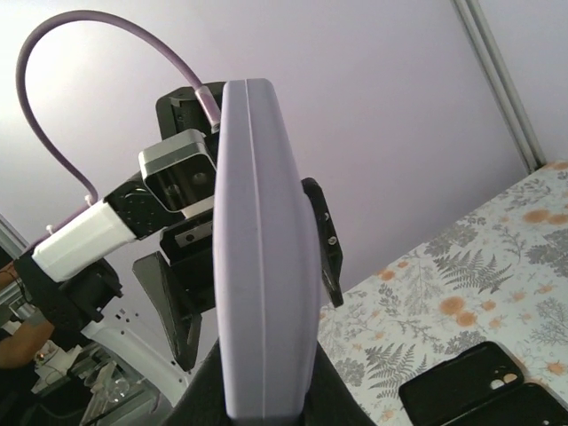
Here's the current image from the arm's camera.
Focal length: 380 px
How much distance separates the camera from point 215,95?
293 mm
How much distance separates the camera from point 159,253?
252 mm
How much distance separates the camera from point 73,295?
483 mm
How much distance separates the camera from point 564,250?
610 mm
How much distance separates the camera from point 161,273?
241 mm
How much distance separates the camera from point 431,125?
821 mm
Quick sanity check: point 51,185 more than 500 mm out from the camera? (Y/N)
Y
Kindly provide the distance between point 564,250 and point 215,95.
600 mm
